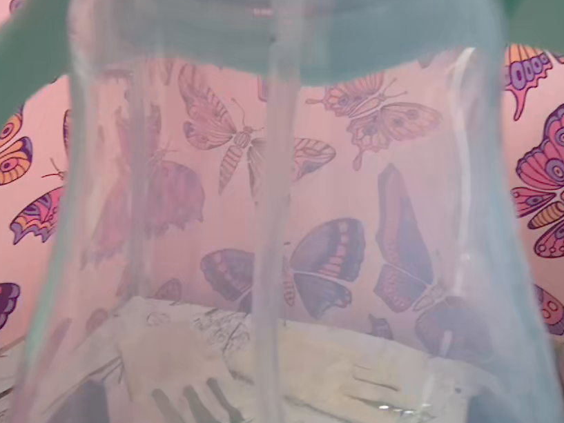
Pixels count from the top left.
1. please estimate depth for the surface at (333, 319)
approximately 0.063 metres
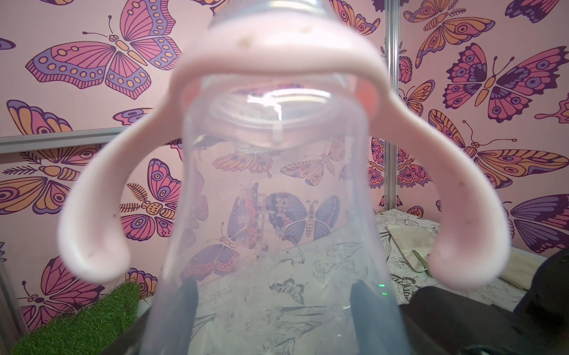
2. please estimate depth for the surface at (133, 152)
approximately 0.061 metres
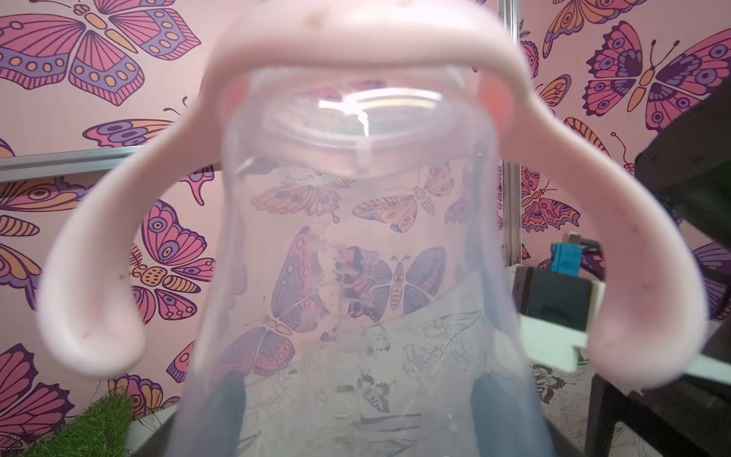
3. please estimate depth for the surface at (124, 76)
approximately 0.442 metres
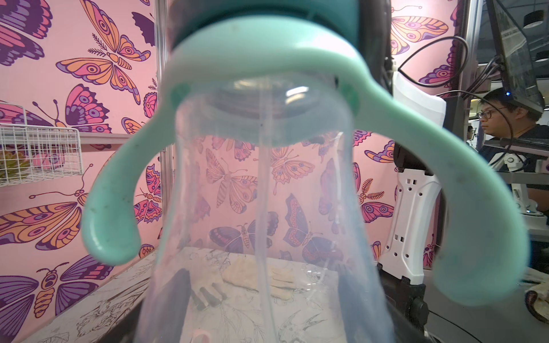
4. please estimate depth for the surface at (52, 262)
approximately 0.471 metres
